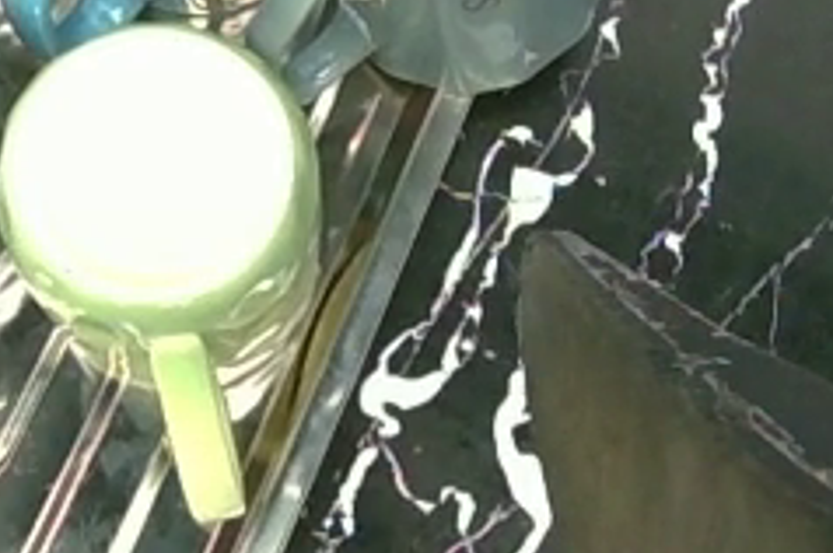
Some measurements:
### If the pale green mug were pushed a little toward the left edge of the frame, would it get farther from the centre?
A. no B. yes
B

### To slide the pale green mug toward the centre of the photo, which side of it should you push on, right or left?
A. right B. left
B

